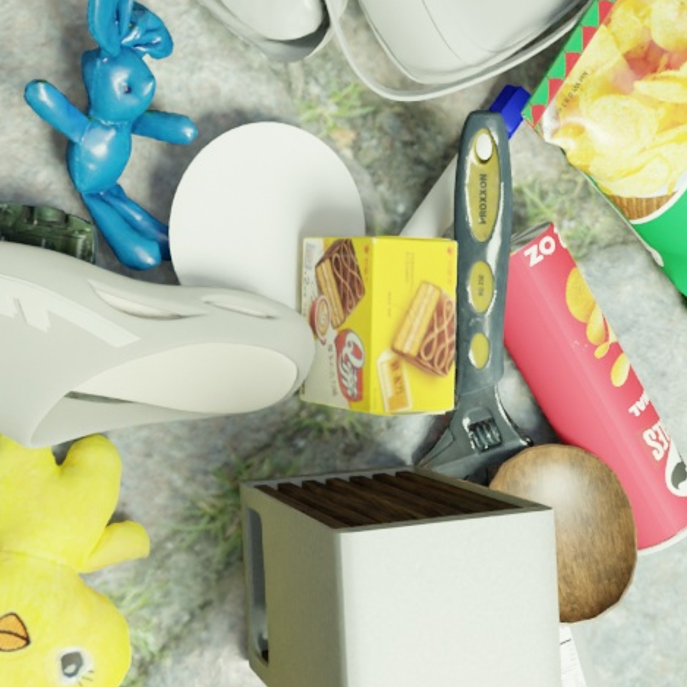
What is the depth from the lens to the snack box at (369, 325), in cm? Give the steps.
Opposite edges: (378, 236), (378, 415)
Physical size parallel to the image plane: about 10.9 cm
Size in the image = 415 - 236 = 179 px
Focal length: about 1340 px
Distance = focal length * physical size / size in the image = 1340 * 10.9 / 179 = 81.6 cm
